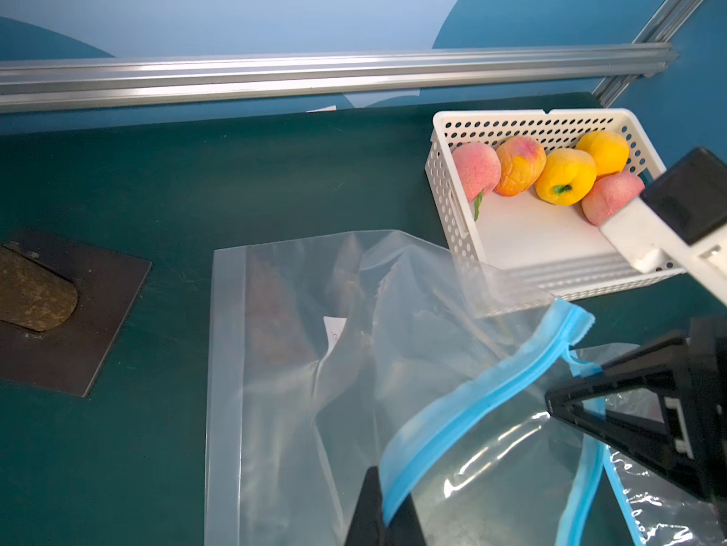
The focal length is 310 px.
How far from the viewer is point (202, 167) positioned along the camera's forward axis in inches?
16.41

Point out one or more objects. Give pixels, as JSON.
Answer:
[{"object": "blue zipper strip", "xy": [480, 392]}]

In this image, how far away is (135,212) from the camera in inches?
15.15

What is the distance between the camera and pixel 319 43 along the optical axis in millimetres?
422

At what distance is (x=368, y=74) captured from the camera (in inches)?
16.87

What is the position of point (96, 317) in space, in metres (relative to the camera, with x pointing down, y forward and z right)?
(0.044, 0.338, -0.279)

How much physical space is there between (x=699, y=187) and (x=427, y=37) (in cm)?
43.2

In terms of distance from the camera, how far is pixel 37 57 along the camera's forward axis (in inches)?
14.31

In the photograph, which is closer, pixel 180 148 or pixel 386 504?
pixel 386 504

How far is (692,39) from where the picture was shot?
0.471 metres

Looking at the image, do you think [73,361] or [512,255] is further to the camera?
[512,255]

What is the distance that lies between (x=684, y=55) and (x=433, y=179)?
47.4cm

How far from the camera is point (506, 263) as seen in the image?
0.414 meters

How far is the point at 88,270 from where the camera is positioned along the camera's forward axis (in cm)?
35.4

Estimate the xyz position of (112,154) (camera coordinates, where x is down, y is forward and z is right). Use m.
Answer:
(-0.136, 0.410, -0.309)

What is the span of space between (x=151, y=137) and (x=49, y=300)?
22.0 centimetres

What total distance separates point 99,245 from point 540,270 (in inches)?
21.57

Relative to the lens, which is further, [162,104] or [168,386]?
[162,104]
